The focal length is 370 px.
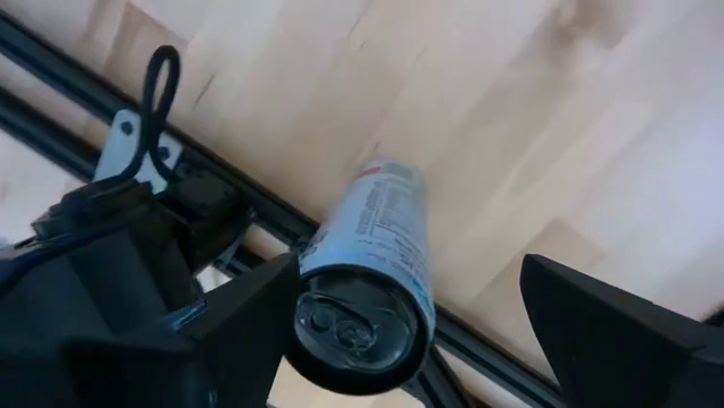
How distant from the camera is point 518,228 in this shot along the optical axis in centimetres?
27.0

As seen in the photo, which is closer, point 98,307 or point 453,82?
point 98,307

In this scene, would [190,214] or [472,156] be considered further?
[472,156]

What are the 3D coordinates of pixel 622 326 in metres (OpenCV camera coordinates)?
(0.047, 0.022, 0.066)

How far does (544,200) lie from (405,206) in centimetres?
13.0

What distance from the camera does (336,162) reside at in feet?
0.893

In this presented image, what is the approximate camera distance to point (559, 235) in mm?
267

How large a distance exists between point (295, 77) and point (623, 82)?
21.2 centimetres

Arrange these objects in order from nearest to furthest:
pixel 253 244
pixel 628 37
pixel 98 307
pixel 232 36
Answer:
pixel 98 307 → pixel 628 37 → pixel 232 36 → pixel 253 244

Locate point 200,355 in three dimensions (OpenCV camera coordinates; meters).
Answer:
(-0.027, 0.024, 0.059)

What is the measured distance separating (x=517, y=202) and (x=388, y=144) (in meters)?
0.102

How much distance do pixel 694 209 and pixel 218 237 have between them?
1.037 feet

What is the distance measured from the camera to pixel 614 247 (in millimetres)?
264

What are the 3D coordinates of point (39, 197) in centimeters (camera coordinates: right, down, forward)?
(-29.2, -0.9, 32.4)

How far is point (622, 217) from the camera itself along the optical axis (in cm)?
25.6

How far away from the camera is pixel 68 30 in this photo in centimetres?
26.7

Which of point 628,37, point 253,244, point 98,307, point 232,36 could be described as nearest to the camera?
point 98,307

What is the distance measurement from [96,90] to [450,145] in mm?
261

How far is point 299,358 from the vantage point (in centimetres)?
13.3

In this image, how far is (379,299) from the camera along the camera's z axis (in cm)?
12.6

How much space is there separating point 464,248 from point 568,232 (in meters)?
0.075

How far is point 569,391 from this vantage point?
0.082 meters

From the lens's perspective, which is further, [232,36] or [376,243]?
[232,36]
